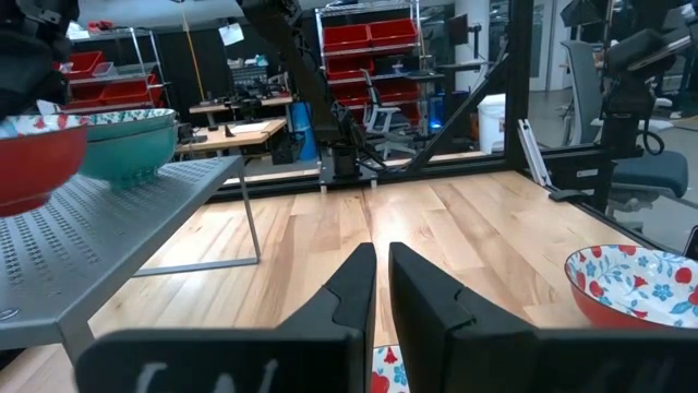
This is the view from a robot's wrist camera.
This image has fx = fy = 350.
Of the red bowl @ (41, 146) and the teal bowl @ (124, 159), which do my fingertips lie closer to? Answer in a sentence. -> The jaws are nearer to one of the red bowl @ (41, 146) and the teal bowl @ (124, 159), namely the red bowl.
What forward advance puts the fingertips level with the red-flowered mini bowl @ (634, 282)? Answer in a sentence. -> The approach depth from the fingertips to the red-flowered mini bowl @ (634, 282) is about 196mm.
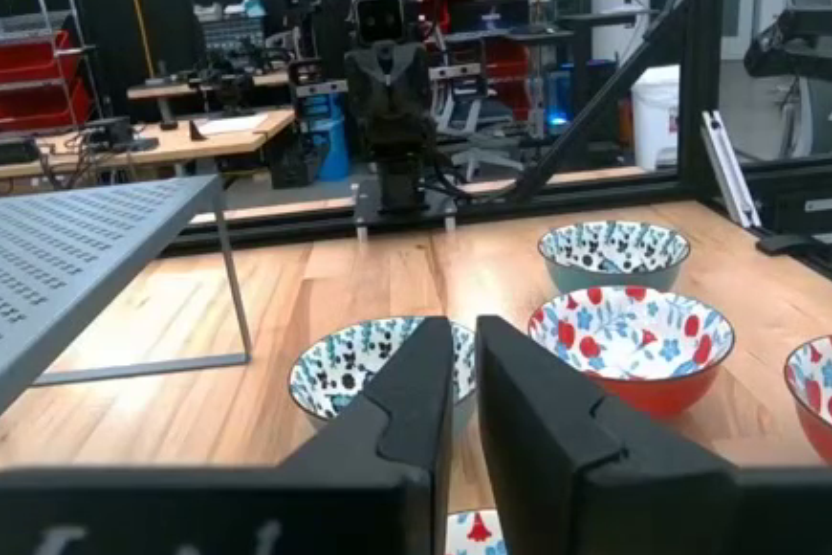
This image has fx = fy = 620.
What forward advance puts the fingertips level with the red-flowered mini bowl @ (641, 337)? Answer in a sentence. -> The approach depth from the fingertips to the red-flowered mini bowl @ (641, 337) is about 281mm.
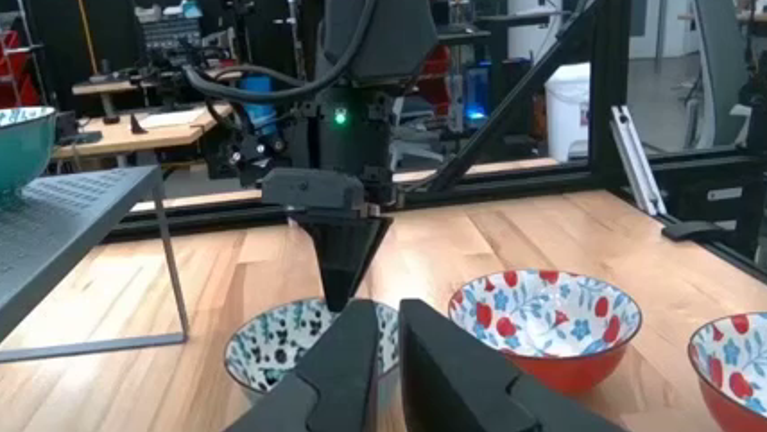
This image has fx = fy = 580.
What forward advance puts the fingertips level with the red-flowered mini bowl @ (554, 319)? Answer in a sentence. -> The approach depth from the fingertips to the red-flowered mini bowl @ (554, 319) is about 281mm.
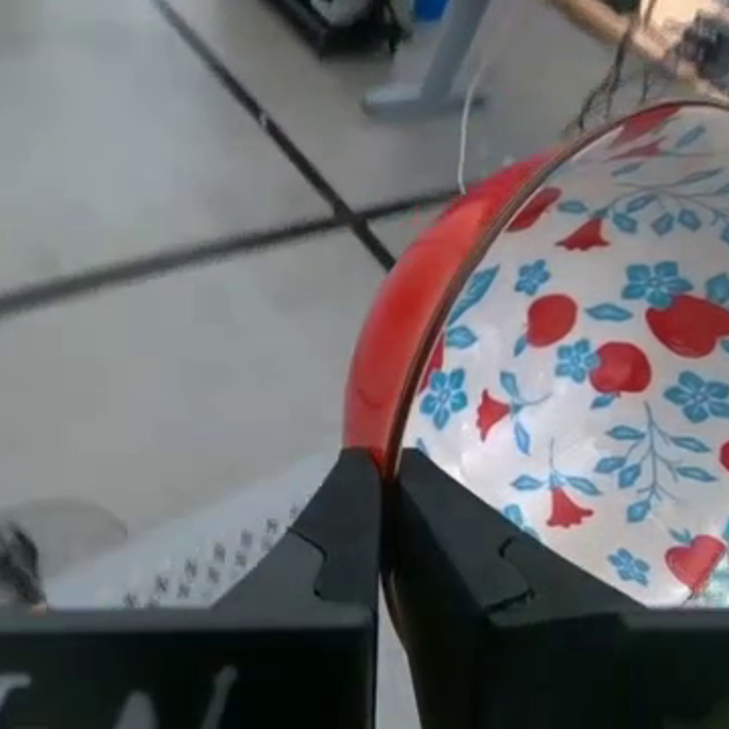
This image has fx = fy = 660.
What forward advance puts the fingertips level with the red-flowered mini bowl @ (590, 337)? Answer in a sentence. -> The approach depth from the fingertips to the red-flowered mini bowl is about 62mm.
